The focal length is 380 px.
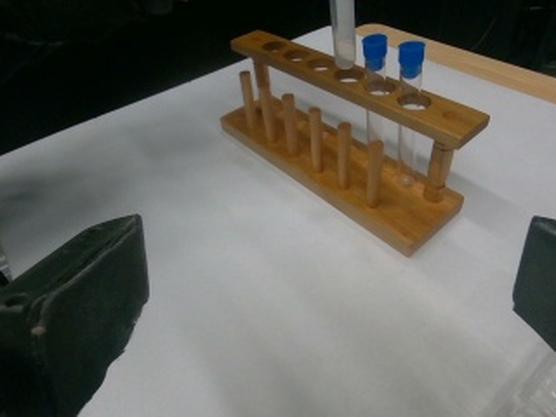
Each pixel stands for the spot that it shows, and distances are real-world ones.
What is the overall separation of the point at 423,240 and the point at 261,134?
7.23 inches

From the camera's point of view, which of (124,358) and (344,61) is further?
(344,61)

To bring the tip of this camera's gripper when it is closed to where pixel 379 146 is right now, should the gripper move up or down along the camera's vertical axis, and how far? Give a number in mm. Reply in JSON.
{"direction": "up", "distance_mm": 47}

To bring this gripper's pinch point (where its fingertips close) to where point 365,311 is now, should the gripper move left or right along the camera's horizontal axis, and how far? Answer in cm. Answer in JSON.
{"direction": "right", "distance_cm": 4.3}

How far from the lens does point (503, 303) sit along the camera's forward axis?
0.764 ft

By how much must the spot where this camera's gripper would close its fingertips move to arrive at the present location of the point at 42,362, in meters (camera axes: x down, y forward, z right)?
(0.016, -0.056, -0.047)

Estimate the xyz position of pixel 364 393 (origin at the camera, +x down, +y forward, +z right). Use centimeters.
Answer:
(10.1, 20.5, 4.7)

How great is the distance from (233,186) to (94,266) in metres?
0.274

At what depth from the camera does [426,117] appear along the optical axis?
0.779ft

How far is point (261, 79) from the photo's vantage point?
37.9 cm

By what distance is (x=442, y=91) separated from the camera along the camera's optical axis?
0.419 metres

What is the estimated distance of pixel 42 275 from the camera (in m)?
0.063

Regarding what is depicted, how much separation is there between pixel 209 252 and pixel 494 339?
198 mm

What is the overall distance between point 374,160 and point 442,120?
0.160 feet

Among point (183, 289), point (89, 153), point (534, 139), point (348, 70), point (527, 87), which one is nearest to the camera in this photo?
point (183, 289)

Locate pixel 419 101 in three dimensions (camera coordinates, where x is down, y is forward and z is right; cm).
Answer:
(-7.4, 25.8, 9.9)

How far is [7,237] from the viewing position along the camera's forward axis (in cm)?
32.5

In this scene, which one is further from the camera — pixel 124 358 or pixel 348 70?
pixel 348 70

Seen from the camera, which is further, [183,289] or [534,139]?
[534,139]

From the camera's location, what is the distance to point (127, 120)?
0.444 meters

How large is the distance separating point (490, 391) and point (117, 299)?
0.681 ft

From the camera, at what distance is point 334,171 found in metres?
0.318

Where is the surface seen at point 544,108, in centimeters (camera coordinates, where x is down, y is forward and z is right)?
(-10.3, 37.6, 27.5)

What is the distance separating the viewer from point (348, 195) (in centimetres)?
29.6

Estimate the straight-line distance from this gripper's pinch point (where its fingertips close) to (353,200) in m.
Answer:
0.185

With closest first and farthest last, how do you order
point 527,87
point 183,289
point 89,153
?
point 183,289, point 89,153, point 527,87

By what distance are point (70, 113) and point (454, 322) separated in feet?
3.559
